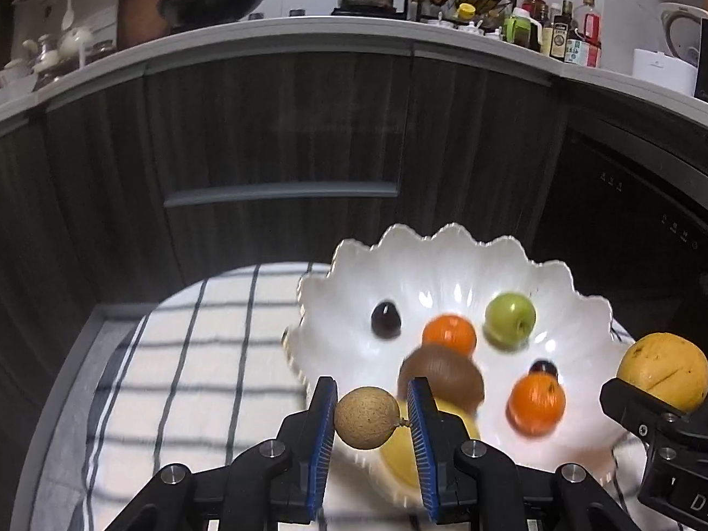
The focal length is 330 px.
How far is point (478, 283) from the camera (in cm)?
34.4
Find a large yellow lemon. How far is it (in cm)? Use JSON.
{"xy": [398, 455], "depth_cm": 17.6}
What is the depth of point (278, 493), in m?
0.064
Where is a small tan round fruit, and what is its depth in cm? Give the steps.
Pixel: (368, 411)
Edge pixels: (345, 395), (388, 438)
Size in the image = √((388 − 345)² + (438 − 395)²) = 61 px
True size ≈ 2.1 cm
Depth = focal length × true size ÷ size in the image = 330 × 2.1 ÷ 61 = 11.4 cm
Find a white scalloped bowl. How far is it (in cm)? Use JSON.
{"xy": [446, 272], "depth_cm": 34.5}
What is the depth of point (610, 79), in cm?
42.2
